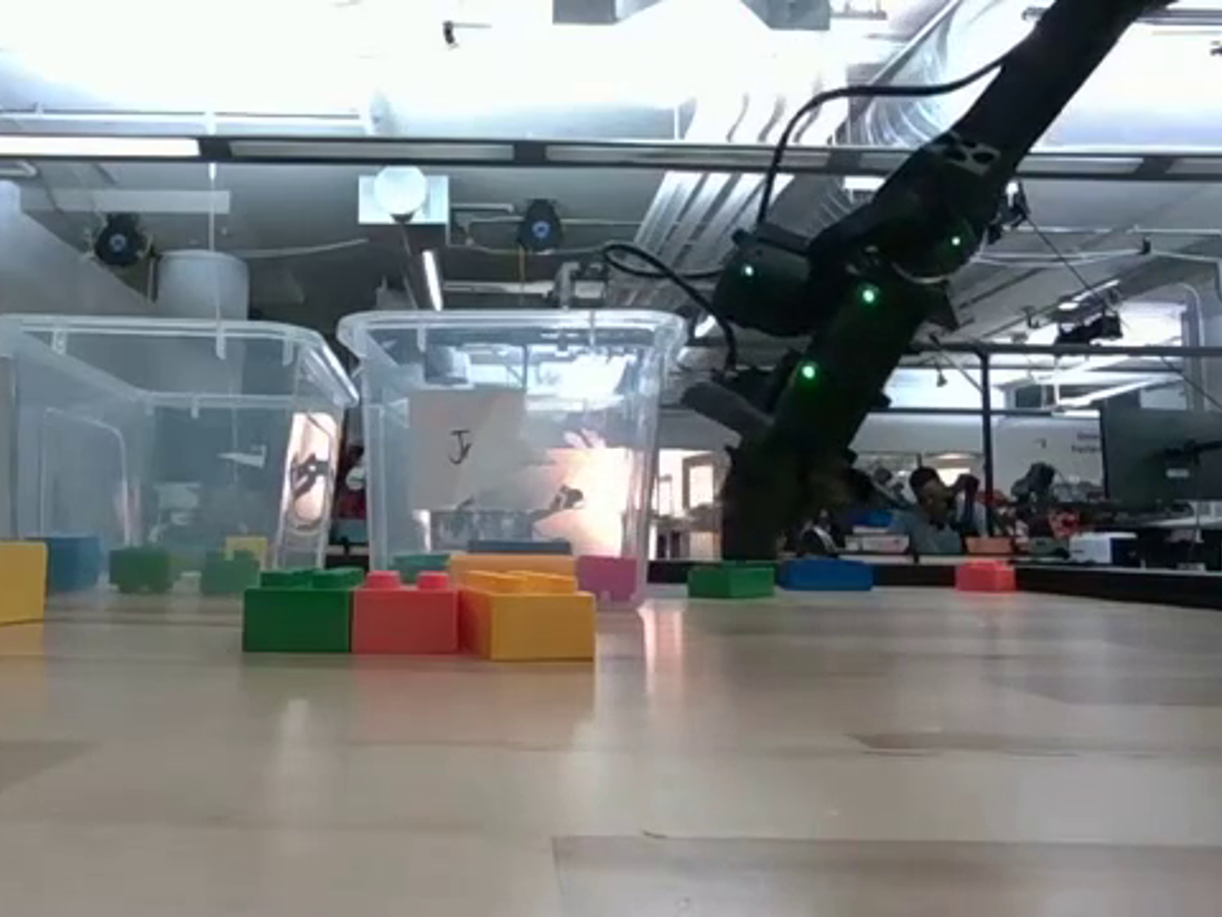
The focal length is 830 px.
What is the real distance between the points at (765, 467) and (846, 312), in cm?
11.4
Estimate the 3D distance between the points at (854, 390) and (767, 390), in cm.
5.6
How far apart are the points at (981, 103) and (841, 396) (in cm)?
19.2
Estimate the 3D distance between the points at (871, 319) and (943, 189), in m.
0.09
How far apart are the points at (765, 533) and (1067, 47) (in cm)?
33.4
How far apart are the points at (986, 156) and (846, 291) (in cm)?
10.6
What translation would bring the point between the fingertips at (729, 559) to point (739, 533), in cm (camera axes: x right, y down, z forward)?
0.3, -1.9, -1.2
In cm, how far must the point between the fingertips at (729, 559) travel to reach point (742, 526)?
2.8
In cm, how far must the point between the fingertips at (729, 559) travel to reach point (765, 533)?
3.1
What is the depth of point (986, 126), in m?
0.50
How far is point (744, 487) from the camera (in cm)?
57.0
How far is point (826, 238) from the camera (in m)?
0.54
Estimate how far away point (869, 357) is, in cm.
52.9
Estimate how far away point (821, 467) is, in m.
0.56
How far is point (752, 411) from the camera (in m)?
0.50
